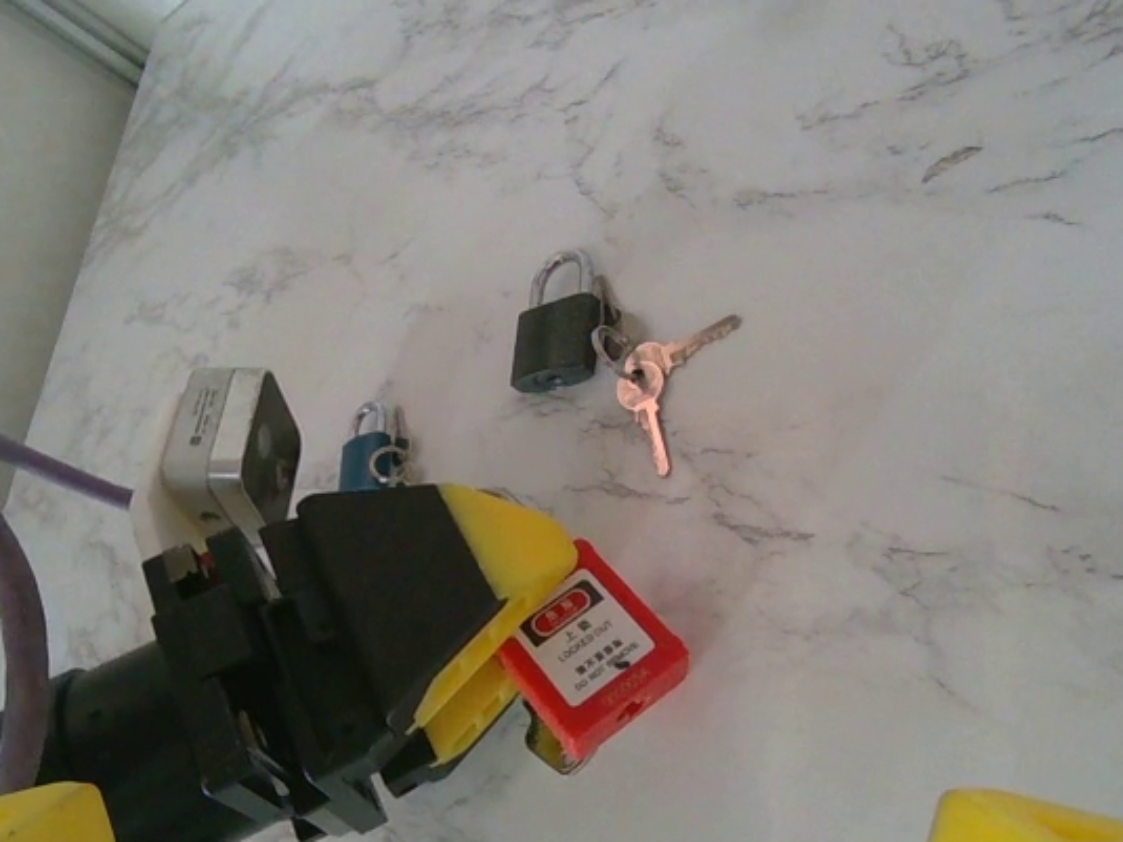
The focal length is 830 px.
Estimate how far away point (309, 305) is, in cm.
42.1
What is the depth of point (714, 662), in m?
0.221
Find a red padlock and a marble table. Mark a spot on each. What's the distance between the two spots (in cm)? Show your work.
Red padlock: at (588, 654), depth ≈ 21.1 cm
Marble table: at (935, 253), depth ≈ 21.2 cm
Offset in the image plane ≈ 13.7 cm
Depth offset = 21.2 - 21.1 = 0.1 cm
Distance = √(offset in the image plane² + depth offset²) = √(13.7² + 0.1²) = 13.7 cm
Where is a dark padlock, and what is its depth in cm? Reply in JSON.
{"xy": [557, 339], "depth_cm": 27.6}
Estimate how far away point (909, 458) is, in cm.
20.2
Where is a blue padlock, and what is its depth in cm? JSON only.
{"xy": [372, 450], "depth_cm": 33.1}
